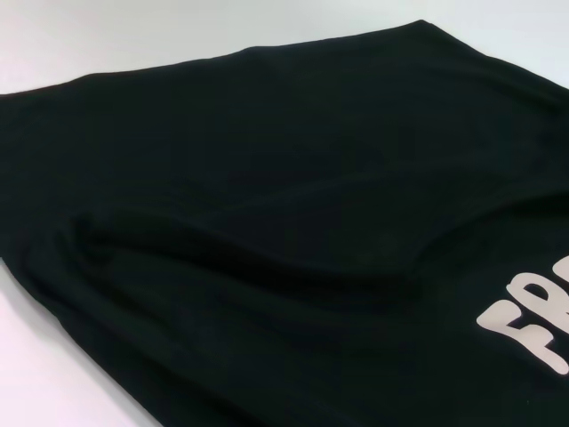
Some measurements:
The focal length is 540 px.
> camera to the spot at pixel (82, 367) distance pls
9.1 in
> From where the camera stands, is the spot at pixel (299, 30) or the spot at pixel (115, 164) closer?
the spot at pixel (115, 164)
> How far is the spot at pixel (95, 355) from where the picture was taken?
9.3 in
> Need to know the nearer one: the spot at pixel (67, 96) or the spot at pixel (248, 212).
the spot at pixel (248, 212)
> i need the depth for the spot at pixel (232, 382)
8.9 in
